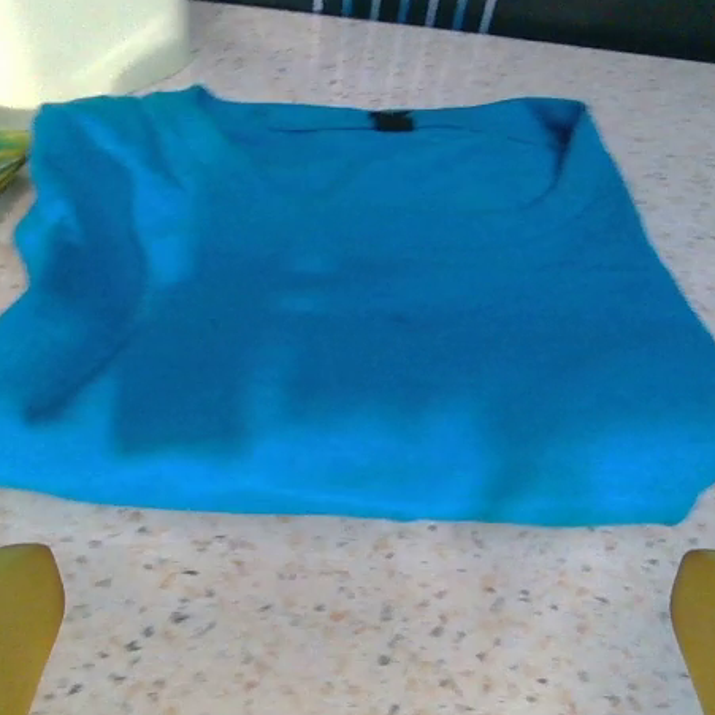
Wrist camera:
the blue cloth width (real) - 20.1 centimetres
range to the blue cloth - 22.9 centimetres
